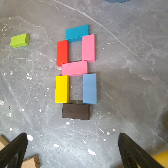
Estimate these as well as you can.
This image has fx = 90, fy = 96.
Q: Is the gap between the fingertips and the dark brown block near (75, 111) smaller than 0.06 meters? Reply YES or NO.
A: NO
